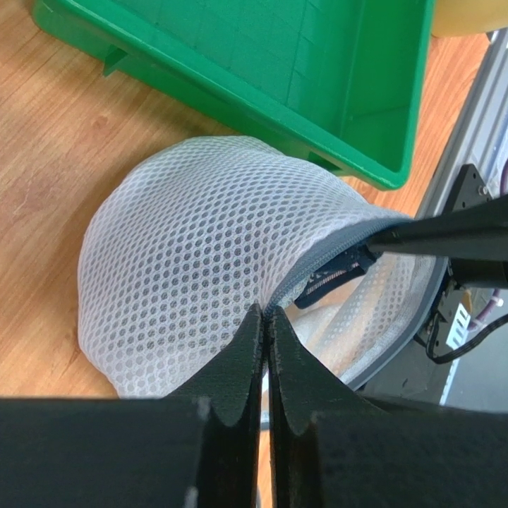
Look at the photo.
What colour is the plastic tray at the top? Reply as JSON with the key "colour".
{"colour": "green"}

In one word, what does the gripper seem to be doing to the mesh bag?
Holding

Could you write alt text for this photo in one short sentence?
Robot grippers hold a white mesh bag by its grey-edged opening beside a green plastic tray on a wooden surface.

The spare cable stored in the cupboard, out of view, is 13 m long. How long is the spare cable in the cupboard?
13 m

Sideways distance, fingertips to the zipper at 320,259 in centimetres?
right by 1.7

